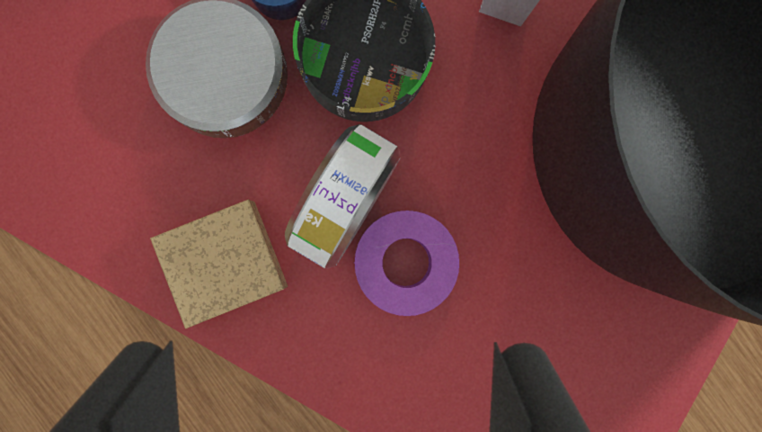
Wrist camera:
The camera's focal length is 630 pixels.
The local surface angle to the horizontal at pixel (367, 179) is 17 degrees.
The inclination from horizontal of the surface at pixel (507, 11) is 90 degrees.
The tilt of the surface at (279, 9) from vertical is 4 degrees.
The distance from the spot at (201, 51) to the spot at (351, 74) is 97 millimeters.
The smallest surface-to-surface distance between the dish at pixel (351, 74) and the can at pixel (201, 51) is 8 millimeters.
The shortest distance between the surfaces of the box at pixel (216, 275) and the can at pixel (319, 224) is 17 millimeters.
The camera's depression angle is 87 degrees.
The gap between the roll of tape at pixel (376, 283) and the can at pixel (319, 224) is 4 millimeters.
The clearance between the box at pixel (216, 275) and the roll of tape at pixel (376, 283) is 46 millimeters.
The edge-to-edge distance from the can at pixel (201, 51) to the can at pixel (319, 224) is 53 millimeters.
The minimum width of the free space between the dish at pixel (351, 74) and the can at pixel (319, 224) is 10 millimeters.
